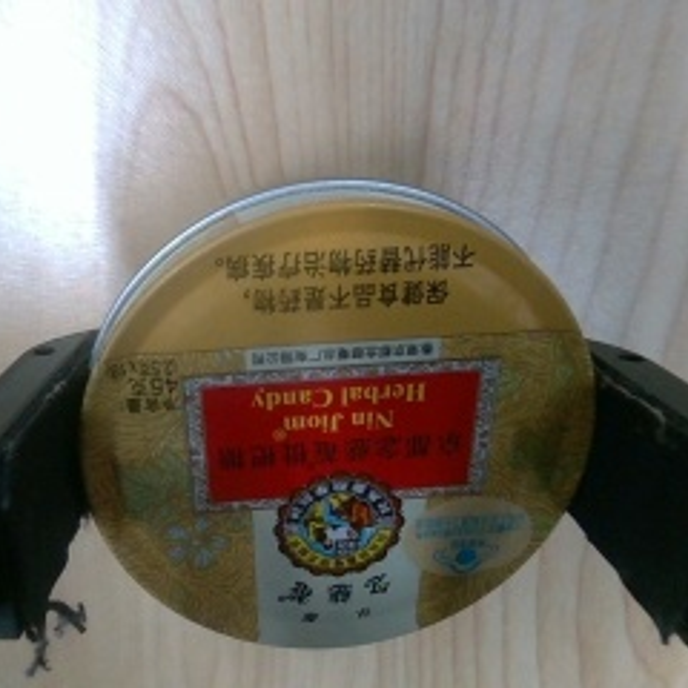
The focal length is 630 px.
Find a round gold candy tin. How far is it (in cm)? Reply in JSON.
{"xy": [336, 411], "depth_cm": 7.8}
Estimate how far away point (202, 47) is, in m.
0.103
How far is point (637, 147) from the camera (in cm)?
11.2
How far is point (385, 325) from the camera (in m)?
0.075
